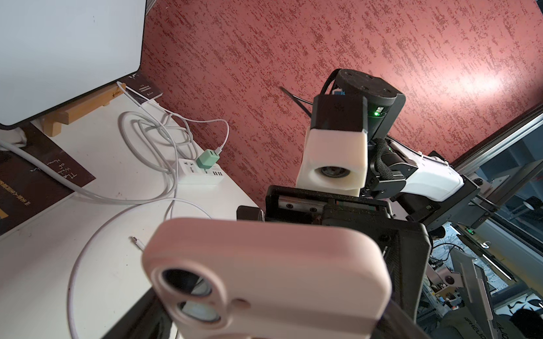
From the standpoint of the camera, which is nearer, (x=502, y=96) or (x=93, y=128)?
(x=93, y=128)

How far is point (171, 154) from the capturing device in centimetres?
54.8

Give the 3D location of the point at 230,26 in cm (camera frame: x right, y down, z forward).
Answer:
(-12.3, -39.9, 63.3)

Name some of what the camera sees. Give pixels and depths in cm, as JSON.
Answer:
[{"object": "power strip", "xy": [199, 176], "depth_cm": 54.9}]

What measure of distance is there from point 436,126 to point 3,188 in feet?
3.206

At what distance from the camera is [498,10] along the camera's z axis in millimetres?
599

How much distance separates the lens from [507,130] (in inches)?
27.47

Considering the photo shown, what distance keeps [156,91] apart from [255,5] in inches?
15.03

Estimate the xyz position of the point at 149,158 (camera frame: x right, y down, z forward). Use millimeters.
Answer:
(-270, -23, 477)

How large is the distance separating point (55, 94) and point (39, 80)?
35 millimetres

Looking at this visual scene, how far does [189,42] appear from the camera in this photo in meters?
0.652

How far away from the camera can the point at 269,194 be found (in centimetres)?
19.2

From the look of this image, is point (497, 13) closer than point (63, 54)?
No

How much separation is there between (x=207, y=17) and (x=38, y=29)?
1.554 feet

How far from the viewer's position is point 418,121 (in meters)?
0.719

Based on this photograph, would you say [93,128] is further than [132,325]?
Yes

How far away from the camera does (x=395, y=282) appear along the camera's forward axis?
0.147 m

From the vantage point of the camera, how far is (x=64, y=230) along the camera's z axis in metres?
0.278
